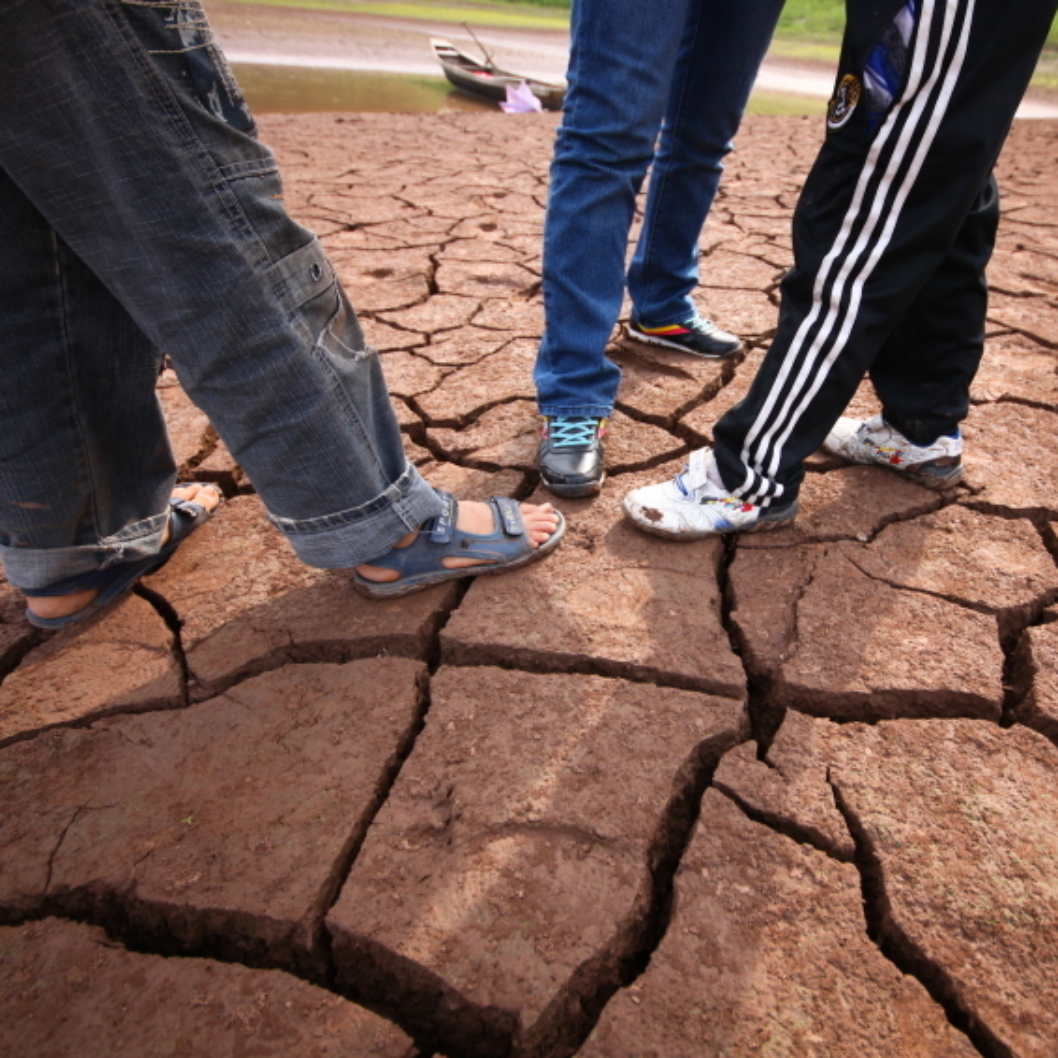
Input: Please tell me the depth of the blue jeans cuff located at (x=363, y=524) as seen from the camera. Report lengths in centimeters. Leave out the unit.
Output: 97.8
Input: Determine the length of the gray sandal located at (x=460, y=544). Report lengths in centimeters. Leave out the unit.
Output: 26.4
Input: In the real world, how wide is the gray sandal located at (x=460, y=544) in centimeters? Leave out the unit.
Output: 10.3
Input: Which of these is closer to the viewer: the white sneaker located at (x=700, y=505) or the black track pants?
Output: black track pants
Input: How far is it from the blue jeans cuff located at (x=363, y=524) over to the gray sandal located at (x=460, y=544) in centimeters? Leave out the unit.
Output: 13.8
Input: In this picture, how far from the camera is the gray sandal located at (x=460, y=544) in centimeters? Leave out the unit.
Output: 108.6
